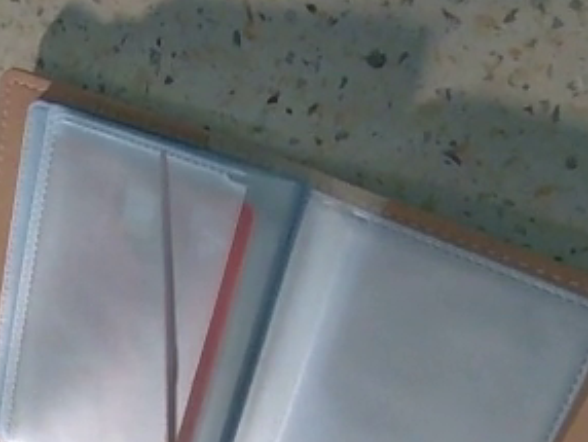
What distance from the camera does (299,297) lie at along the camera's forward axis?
17.0 cm

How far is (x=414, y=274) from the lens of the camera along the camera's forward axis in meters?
0.16

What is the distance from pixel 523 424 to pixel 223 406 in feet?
0.21

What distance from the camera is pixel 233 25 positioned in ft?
0.59

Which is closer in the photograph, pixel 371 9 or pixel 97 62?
pixel 371 9

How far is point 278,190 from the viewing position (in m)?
0.17

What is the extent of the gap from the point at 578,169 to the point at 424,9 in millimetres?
41

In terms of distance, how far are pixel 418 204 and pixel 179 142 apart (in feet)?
0.17

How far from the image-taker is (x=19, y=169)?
0.20 metres

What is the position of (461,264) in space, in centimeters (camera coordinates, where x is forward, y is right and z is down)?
(15.8, 3.1, 0.9)

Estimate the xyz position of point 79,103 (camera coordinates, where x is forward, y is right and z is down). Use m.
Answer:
(0.194, -0.052, -0.028)

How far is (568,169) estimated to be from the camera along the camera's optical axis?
0.521ft

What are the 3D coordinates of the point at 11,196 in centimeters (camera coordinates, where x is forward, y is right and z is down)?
(20.5, -7.4, -0.7)

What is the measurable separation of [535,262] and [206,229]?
6.5cm

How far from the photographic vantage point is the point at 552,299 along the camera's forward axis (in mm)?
152

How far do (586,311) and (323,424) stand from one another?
5.6 centimetres

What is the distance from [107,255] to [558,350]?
0.320ft

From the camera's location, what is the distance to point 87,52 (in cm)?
19.3

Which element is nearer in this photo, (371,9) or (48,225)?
(371,9)

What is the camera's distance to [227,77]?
0.18 m

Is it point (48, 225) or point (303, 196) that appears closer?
point (303, 196)
